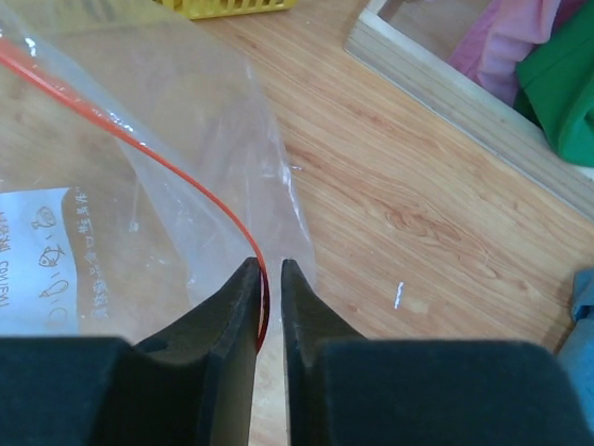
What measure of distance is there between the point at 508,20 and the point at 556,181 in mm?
191

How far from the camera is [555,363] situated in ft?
0.11

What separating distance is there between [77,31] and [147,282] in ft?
0.77

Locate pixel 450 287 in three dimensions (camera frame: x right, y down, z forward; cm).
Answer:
(15.0, 6.4, 40.9)

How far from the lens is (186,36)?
402 mm

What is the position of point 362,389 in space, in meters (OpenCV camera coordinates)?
(0.005, 0.012, 0.031)

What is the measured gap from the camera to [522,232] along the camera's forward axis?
1.427 ft

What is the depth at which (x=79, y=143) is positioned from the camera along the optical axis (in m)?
0.37

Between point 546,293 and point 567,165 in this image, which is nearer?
point 567,165

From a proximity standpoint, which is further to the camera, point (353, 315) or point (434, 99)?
point (434, 99)

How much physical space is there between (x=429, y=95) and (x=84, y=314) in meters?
0.38

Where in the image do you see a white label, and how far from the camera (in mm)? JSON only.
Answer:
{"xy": [15, 261], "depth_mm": 337}

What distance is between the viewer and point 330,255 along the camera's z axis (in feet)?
1.29

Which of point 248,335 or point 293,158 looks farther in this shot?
point 293,158

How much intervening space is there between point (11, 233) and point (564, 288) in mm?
530

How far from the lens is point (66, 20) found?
1.155 feet

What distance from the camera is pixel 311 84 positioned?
16.59 inches

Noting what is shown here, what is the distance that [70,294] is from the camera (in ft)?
1.13
